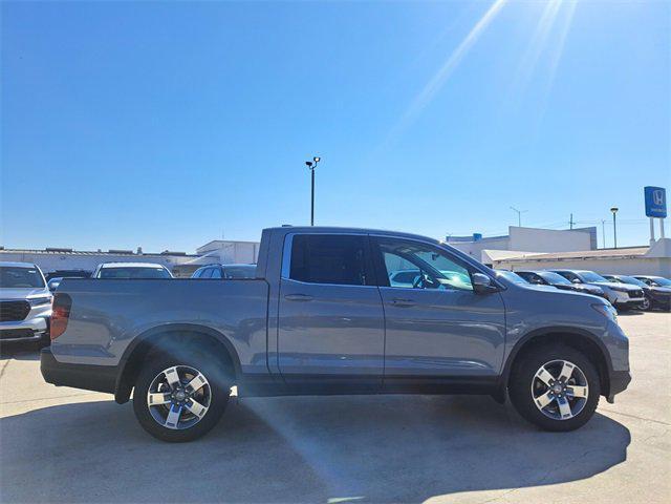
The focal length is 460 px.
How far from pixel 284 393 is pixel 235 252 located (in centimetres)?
4125

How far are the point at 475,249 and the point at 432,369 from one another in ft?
179

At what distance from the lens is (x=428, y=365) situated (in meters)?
4.21

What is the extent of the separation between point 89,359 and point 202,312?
1087 mm

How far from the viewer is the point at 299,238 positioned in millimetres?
4438

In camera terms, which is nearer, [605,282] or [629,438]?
[629,438]

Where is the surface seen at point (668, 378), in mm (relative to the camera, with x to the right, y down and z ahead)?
(4817, 1828, 6602)

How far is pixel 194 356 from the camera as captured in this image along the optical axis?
4156 millimetres

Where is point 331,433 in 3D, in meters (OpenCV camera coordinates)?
(-0.04, 1.76, 4.43)

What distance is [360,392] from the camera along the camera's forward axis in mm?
4227

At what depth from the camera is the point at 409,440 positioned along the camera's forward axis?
4234 mm

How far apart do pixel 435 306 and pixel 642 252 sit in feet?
109

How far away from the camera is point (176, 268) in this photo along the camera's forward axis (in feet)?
101

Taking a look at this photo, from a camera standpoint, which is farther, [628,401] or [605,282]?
[605,282]

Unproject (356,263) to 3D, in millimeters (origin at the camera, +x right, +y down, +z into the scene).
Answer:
(207, 106, 4402)

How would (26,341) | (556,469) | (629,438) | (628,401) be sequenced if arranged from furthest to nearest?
(26,341) → (628,401) → (629,438) → (556,469)

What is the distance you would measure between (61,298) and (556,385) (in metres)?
4.69

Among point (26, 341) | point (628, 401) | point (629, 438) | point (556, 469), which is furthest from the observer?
point (26, 341)

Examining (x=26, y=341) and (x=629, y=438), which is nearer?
(x=629, y=438)

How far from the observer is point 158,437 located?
407 centimetres

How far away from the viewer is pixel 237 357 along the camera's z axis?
4.10 metres

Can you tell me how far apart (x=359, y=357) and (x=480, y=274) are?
1.39 meters

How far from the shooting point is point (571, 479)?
3.46 m
